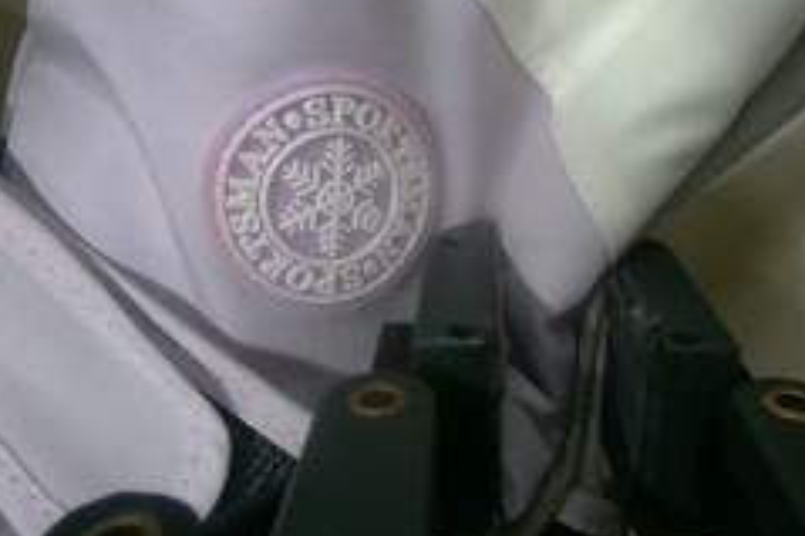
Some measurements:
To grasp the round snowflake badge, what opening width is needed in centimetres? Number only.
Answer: 2.5
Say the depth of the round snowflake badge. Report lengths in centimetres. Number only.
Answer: 8.5
